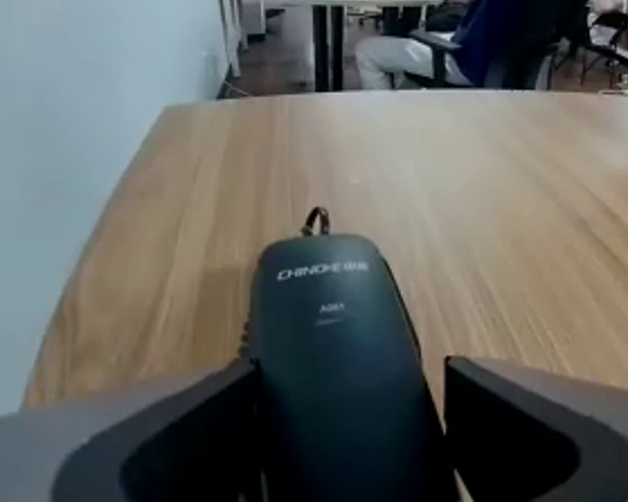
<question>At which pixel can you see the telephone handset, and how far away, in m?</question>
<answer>(323, 305), 0.115 metres</answer>
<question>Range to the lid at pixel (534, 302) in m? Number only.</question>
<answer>Not in view</answer>
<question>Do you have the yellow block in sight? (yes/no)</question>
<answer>No</answer>
